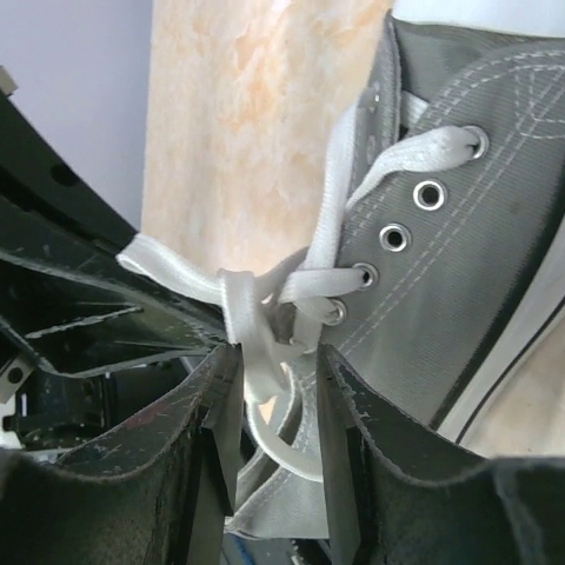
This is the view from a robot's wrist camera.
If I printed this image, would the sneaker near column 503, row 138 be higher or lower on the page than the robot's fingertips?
higher
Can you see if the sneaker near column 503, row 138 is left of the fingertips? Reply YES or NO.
NO
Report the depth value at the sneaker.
123 mm
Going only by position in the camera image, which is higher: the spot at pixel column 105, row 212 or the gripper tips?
the spot at pixel column 105, row 212
